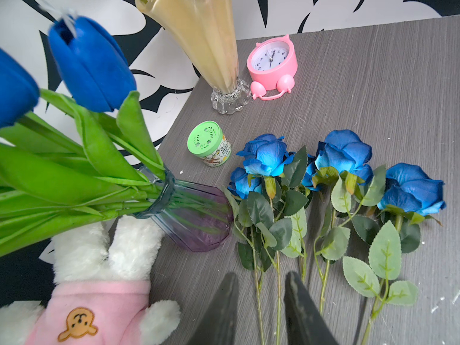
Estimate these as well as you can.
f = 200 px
is the green-lidded jar thinner than 3 centimetres across
Write 1 for yes and 0 for no.
0

Compare the depth of the green stem at x=324, y=282 and the green-lidded jar. Which is farther?
the green-lidded jar

Say the depth of the vase at x=190, y=210.
24.1 centimetres

